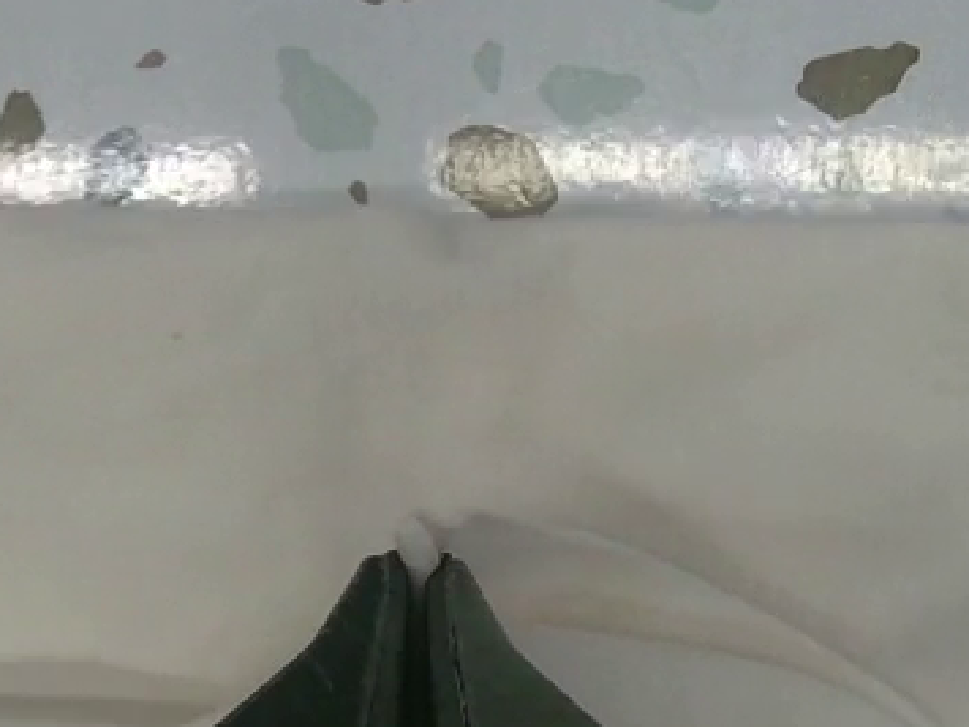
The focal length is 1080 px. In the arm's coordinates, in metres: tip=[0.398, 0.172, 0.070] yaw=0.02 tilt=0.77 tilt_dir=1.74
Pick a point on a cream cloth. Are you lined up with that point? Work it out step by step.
Cream cloth: at (80, 415)
Where the gripper would land if lowered vertically: (458, 526)
Error right in the image ≈ -0.068 m
Error up in the image ≈ 0.020 m
Image right, in the arm's axes = (cos(yaw), sin(yaw)) = (cos(0.02), sin(0.02)) = (1.000, 0.020)
Image up, in the arm's axes = (-sin(yaw), cos(yaw)) = (-0.020, 1.000)
Move = error right × image right + error up × image up = -0.068 × (1.000, 0.020) + 0.020 × (-0.020, 1.000) = (-0.068, 0.019) m
Target = tip + move = (0.398, 0.172) + (-0.068, 0.019) = (0.330, 0.191) m
Length of the move = √((-0.068)² + 0.019²) = 0.071 m
Lined up (within 0.02 m)? 0.071 ≥ 0.02, so no
